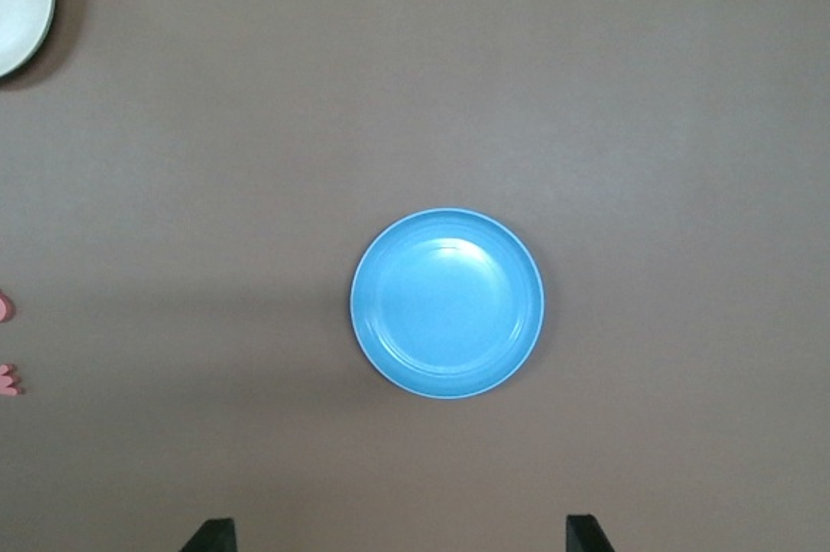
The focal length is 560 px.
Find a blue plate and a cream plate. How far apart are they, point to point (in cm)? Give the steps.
Blue plate: at (447, 304), depth ≈ 58.9 cm
Cream plate: at (3, 20), depth ≈ 55.0 cm
Gap in the image plane ≈ 52.1 cm
Depth gap = 58.9 - 55.0 = 3.9 cm
Distance = √(gap in the image plane² + depth gap²) = √(52.1² + 3.9²) = 52.2 cm
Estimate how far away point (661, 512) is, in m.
0.632
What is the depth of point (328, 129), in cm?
56.7
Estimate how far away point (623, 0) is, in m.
0.541
